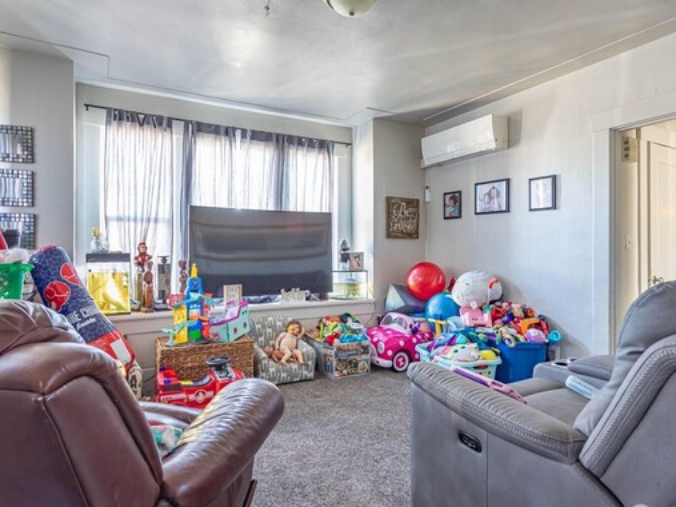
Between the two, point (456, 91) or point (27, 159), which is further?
point (456, 91)

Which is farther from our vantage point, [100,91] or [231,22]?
[100,91]

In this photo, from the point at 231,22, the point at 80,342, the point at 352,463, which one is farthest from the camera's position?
the point at 231,22

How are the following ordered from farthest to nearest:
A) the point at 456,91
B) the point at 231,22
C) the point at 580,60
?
the point at 456,91
the point at 580,60
the point at 231,22

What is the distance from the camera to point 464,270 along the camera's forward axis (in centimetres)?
415

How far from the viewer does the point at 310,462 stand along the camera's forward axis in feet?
6.62

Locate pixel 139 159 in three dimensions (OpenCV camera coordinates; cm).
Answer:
(-178, -84, 349)

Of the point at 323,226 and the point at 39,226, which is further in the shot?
the point at 323,226

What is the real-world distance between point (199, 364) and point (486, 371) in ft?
6.96

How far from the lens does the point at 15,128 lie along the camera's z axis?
107 inches

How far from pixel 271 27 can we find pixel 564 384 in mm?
2582

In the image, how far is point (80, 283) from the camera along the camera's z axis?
7.67 ft

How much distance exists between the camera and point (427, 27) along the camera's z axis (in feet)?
8.22

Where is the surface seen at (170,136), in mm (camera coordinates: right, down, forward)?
(-1565, -1085, 3633)

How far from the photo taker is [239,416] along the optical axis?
3.60 ft

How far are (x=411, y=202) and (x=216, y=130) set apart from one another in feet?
7.26

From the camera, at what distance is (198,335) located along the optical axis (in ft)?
9.42

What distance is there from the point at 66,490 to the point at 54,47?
3.15 m

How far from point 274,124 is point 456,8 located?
232 centimetres

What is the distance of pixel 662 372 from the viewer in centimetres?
89

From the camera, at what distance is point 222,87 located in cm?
340

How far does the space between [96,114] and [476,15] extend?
306cm

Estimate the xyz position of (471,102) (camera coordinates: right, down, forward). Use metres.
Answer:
(1.27, -1.45, 3.83)
